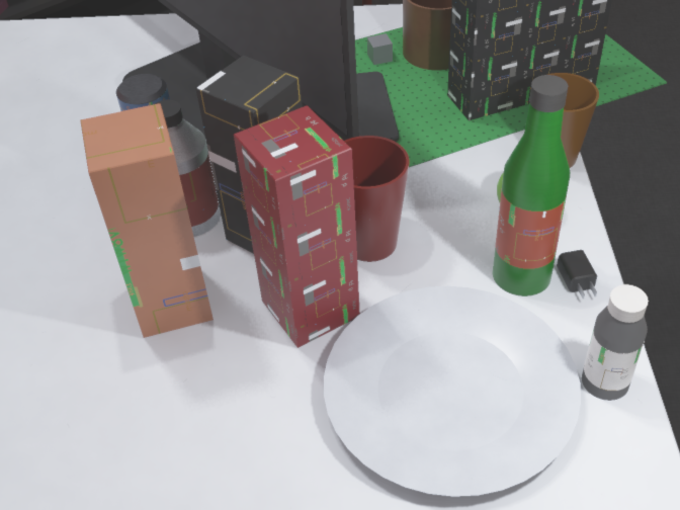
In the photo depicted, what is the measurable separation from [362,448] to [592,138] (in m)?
1.538

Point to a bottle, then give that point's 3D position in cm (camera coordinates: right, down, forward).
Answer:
[533,195], at (17.3, -5.3, 76.3)

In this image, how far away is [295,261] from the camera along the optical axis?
2.452 ft

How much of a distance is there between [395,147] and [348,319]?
0.584ft

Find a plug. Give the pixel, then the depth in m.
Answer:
(577,271), 0.847 m

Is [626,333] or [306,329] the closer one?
[626,333]

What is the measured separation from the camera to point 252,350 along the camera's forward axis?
32.55 inches

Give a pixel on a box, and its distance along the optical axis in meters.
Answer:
[147,217], 0.743 meters

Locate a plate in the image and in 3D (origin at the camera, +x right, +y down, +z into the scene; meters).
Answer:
(451, 391), at (0.101, 0.123, 0.777)

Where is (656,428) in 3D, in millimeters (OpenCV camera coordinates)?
(276, 151, 743)

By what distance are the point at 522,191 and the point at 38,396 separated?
480 mm

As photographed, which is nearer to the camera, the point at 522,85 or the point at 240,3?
the point at 240,3

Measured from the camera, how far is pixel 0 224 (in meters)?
0.971

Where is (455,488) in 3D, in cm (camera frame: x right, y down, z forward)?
(9.4, 19.0, 69.7)

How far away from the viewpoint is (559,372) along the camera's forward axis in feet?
2.539

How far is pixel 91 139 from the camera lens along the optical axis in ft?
2.381

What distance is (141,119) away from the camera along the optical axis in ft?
2.433

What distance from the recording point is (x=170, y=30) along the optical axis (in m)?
1.246

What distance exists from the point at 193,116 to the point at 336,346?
0.414 meters

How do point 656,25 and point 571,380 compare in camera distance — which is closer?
point 571,380

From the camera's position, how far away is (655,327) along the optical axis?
1.655 meters
